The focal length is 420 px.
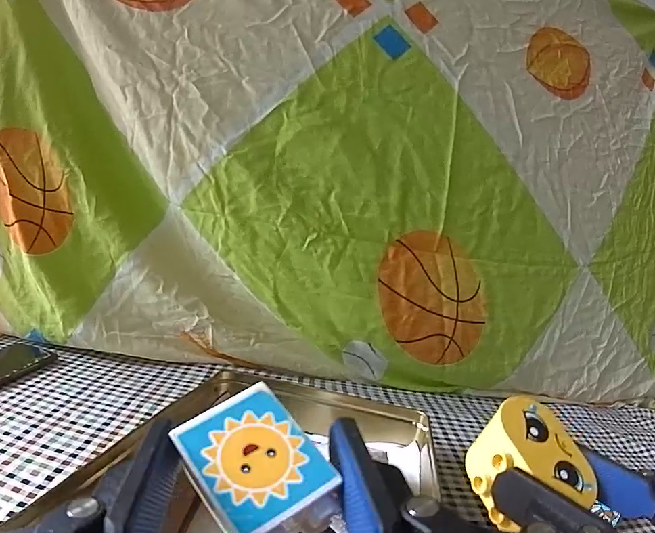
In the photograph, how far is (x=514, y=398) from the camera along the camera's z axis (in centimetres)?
16.4

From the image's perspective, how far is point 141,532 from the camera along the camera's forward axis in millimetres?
66

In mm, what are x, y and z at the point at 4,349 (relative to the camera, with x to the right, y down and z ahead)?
(-398, 92, 391)

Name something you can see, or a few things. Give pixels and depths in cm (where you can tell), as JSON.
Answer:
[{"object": "gold tin tray", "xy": [420, 437]}, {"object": "basketball-print sheet", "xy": [298, 145], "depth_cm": 45.2}, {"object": "sun sticker", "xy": [254, 467], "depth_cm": 9.3}]

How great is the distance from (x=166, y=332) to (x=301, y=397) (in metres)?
0.211

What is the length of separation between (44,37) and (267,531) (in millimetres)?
602

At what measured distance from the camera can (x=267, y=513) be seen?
0.282ft

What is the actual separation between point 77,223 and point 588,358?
73.7cm

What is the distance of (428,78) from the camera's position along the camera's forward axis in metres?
0.468

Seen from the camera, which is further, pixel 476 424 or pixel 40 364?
pixel 476 424

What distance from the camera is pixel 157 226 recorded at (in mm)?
461

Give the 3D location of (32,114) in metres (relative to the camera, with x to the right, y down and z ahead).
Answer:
(-0.355, -0.210, 0.399)

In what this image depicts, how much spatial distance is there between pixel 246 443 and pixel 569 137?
60.1 centimetres

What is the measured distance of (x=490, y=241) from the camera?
0.496 m

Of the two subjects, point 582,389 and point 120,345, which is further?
point 582,389

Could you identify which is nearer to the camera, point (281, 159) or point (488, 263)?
point (281, 159)

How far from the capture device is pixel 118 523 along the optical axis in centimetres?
6.1

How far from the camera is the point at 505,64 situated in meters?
0.482
